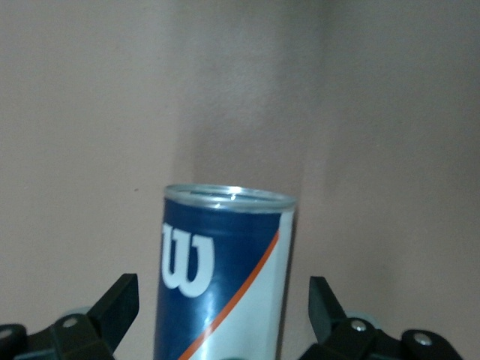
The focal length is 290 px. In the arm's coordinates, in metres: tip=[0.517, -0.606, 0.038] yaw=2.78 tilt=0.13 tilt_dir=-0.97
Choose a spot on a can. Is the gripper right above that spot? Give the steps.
Can: pixel (225, 255)
Going straight down, the gripper lands at: (224, 293)
Error right in the image ~ 0.005 m
Error up in the image ~ 0.029 m
Image right, in the arm's axes = (cos(yaw), sin(yaw)) = (cos(2.78), sin(2.78)) = (-0.935, 0.354)
Image up, in the arm's axes = (-sin(yaw), cos(yaw)) = (-0.354, -0.935)
Move = error right * image right + error up * image up = 0.005 * (-0.935, 0.354) + 0.029 * (-0.354, -0.935) = (-0.015, -0.025) m
New position = tip + move = (0.517, -0.606) + (-0.015, -0.025) = (0.502, -0.631) m
Distance to move = sqrt((-0.015)**2 + (-0.025)**2) = 0.029 m
Lined up (within 0.02 m)? 0.029 >= 0.02, so no
